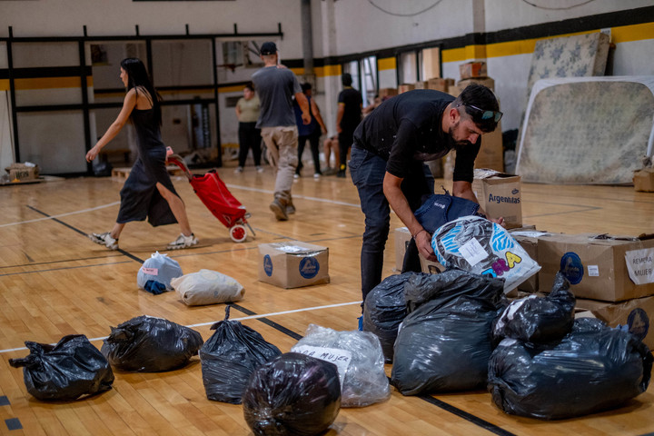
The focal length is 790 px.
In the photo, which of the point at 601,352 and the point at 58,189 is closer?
the point at 601,352

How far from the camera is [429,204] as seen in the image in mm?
3662

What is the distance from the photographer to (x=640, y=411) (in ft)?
9.36

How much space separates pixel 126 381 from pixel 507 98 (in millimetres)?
10561

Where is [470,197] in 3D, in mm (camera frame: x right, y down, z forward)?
(690, -99, 3828)

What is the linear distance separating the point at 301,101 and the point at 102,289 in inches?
137

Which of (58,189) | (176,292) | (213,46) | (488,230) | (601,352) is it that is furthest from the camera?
(213,46)

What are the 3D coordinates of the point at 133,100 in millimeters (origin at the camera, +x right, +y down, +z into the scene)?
(-1530, -928, 6262)

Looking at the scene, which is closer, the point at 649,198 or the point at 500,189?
the point at 500,189

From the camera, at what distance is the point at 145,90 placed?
633 cm

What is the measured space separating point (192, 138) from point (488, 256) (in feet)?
58.5

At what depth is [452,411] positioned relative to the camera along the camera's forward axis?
9.62ft

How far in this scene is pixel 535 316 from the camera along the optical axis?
2854 mm

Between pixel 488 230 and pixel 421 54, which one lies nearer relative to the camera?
pixel 488 230

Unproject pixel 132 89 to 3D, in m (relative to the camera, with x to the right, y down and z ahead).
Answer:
(-1.55, -1.02, 6.31)

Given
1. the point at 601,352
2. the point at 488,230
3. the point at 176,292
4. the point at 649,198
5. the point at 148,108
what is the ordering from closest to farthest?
the point at 601,352 < the point at 488,230 < the point at 176,292 < the point at 148,108 < the point at 649,198

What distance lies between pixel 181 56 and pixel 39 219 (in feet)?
40.5

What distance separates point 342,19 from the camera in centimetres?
1767

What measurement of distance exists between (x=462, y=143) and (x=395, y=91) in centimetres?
1115

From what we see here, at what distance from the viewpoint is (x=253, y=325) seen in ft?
14.0

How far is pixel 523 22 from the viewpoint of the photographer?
40.5 feet

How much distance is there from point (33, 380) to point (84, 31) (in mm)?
14100

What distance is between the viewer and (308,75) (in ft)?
59.1
